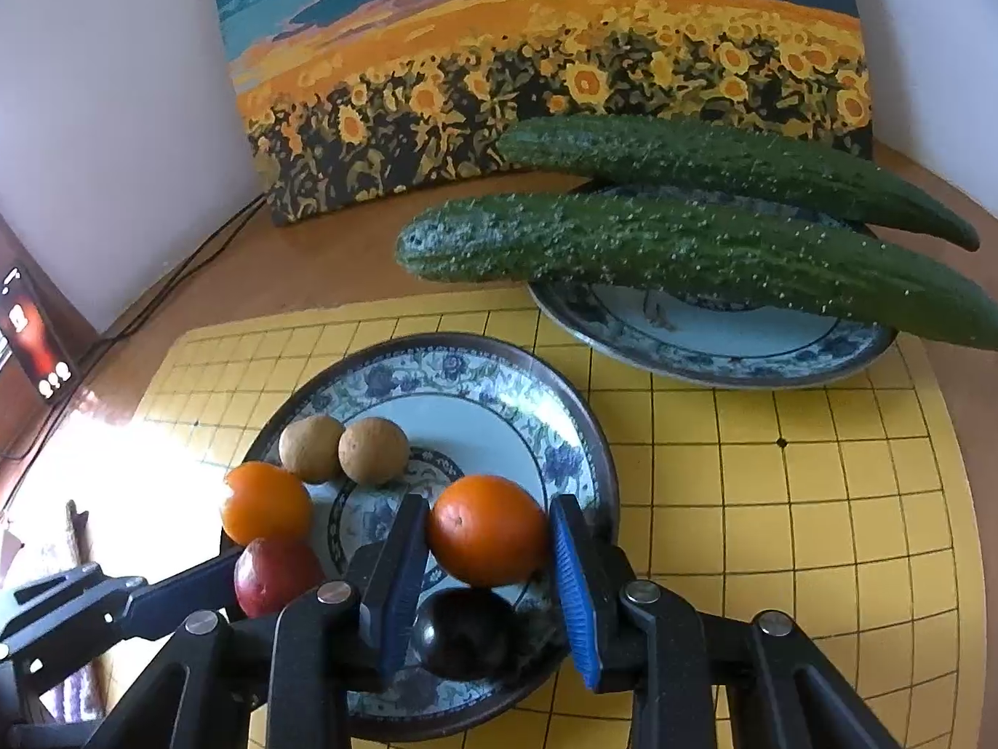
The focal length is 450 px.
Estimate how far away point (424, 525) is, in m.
0.113
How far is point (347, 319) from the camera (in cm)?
23.1
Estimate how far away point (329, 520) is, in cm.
15.6
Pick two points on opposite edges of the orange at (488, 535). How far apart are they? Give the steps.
Actual size ≈ 3.0 cm
Endpoints: (488, 475), (488, 587)
Size in pixels = 587 − 475 = 112 px
